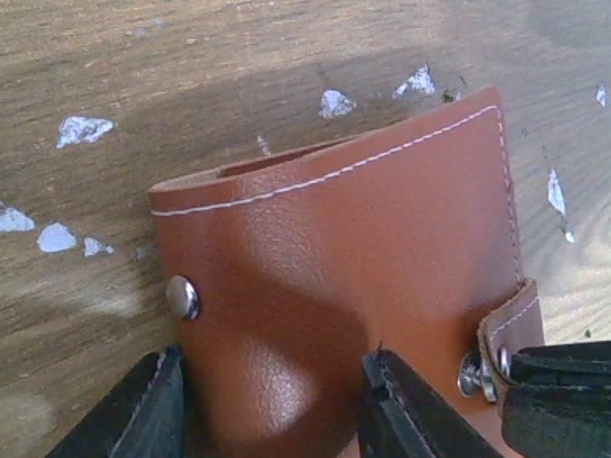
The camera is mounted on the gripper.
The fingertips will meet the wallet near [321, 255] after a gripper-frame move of 0.007 m right, 0.023 m up and 0.004 m forward.
